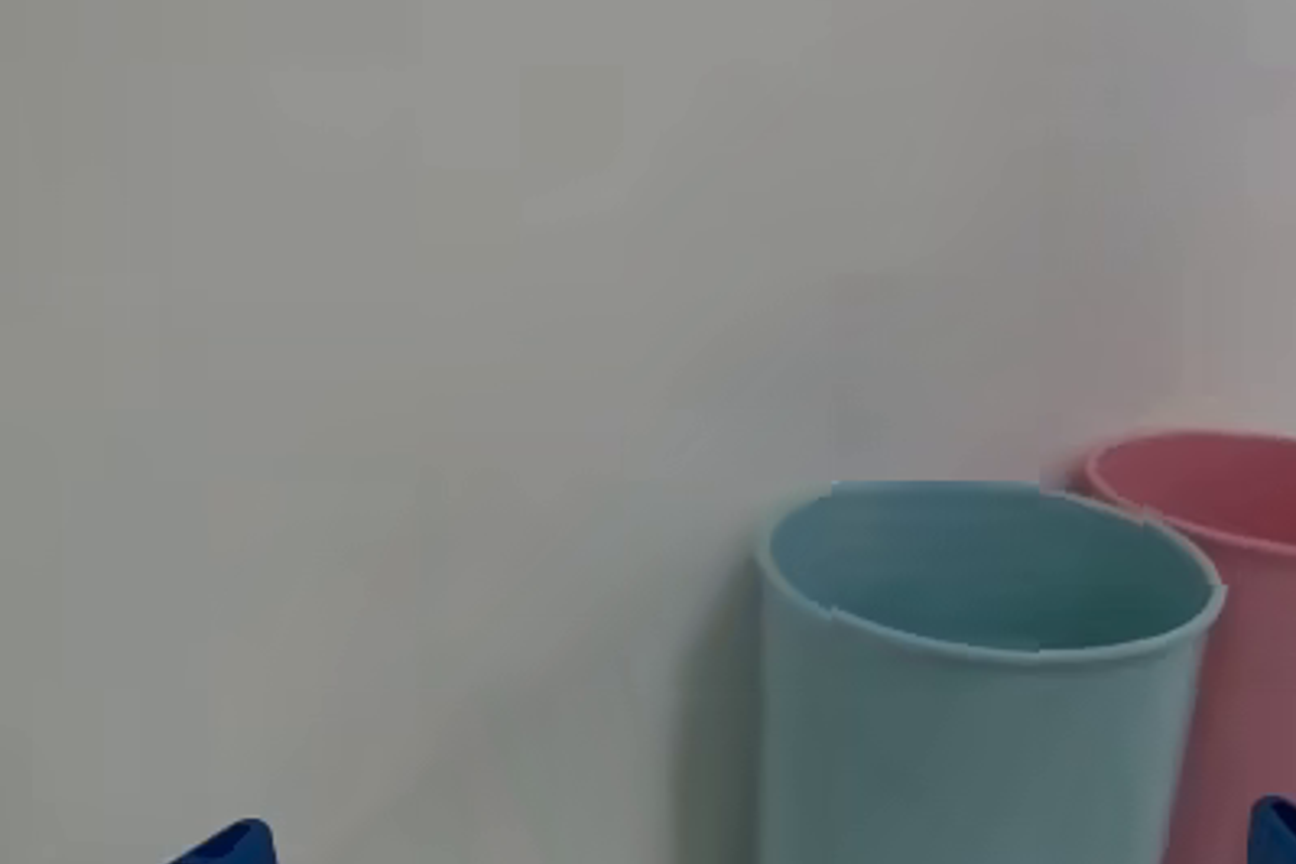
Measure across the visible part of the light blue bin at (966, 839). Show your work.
Actual span ≈ 14.5 cm
Edge pixels: (755, 835), (1164, 844)
Span in the image = √((1164 - 755)² + (844 - 835)²) = 409 px
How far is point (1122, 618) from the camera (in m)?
0.496
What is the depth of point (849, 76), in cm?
46.6
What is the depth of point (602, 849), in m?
0.503
